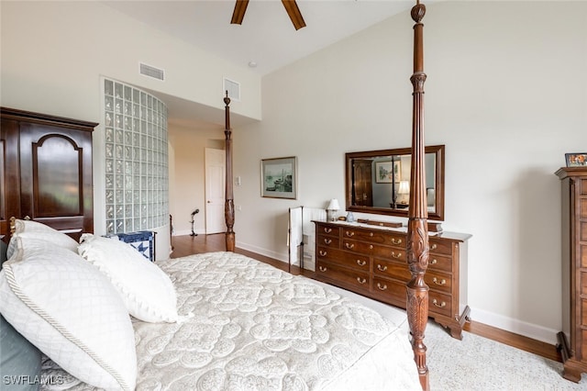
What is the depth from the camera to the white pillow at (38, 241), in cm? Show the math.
Opposite edges: (7, 250), (78, 243)
Real size parallel to the image plane ≈ 28.6 cm
Apparent size = √((78 - 7)² + (250 - 243)²) = 71 px
Focal length ≈ 260 px
Depth = focal length × real size / apparent size = 260 × 28.6 / 71 = 104.7 cm
